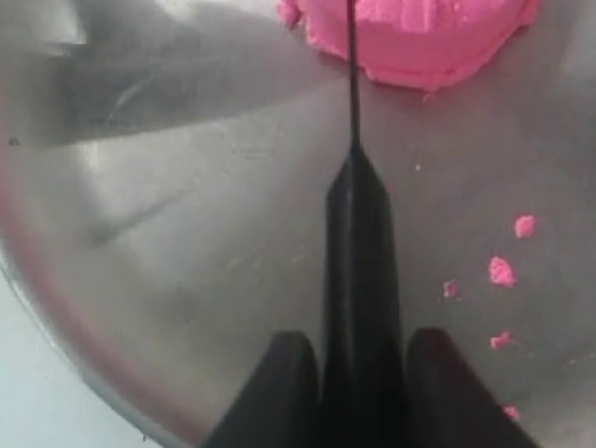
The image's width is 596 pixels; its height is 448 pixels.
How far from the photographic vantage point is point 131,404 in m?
0.20

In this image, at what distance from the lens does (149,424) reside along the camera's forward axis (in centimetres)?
20.3

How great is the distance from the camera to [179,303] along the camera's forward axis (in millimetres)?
213

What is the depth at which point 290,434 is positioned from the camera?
91 mm

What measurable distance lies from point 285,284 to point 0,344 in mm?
80

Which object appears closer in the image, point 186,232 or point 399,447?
point 399,447

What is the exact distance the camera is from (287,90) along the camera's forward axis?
0.22 metres

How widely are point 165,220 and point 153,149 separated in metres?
0.02

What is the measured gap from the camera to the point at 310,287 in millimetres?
211

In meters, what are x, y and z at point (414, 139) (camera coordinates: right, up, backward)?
(0.032, 0.023, -0.218)

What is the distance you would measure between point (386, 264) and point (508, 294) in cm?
9.0

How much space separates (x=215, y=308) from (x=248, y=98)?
0.193 ft

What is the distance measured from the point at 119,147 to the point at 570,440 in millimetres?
142

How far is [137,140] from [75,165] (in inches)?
0.71

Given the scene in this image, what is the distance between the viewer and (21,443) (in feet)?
0.71

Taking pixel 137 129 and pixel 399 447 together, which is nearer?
pixel 399 447

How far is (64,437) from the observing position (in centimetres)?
21.7

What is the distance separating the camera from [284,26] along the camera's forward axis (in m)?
0.23

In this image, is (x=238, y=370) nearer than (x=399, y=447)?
No

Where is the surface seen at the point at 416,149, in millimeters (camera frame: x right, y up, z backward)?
(32, 21, -218)

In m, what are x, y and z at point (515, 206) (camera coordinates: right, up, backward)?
(0.058, 0.005, -0.212)
